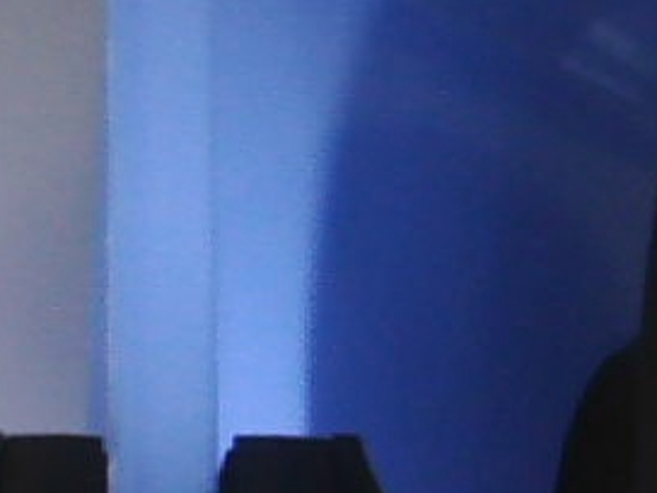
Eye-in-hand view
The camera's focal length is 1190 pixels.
[request] the depth at pixel (x=477, y=450)? Report lengths in cm. Roughly is fine. Answer in a sentence.
[reply] Relative to the camera, pixel (x=477, y=450) sits at a depth of 22 centimeters.
[request] How much distance separates the camera from pixel (x=535, y=254)? Report lengths in cm. Roughly is fine. Answer in a sentence.
[reply] Pixel (x=535, y=254) is at a depth of 25 centimeters.
[request] Give the depth of pixel (x=455, y=361) relative to the camera. Report lengths in cm. Roughly is fine. Answer in a sentence.
[reply] The distance between the lens and pixel (x=455, y=361) is 22 centimeters.
[request] Can you measure pixel (x=61, y=56) to pixel (x=435, y=378)? Report lengths in cm. Roughly is fine. Answer in a sentence.
[reply] Taking depth into account, pixel (x=61, y=56) and pixel (x=435, y=378) are 10 centimeters apart.
